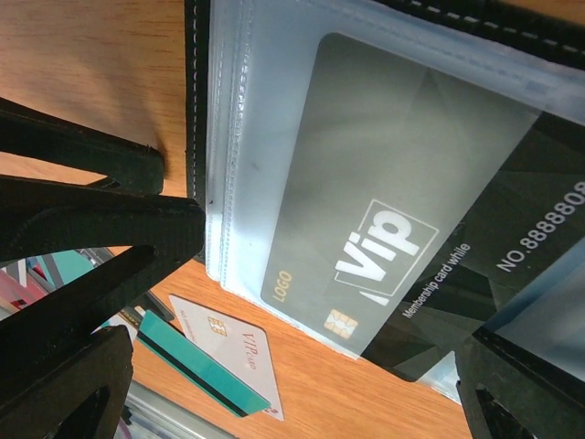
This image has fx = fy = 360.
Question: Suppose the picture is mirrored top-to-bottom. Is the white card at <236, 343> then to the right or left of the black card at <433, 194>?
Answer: left

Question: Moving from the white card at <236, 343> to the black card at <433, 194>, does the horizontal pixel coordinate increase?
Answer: yes

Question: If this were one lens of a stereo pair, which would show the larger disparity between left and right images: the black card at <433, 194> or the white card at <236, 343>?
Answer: the black card

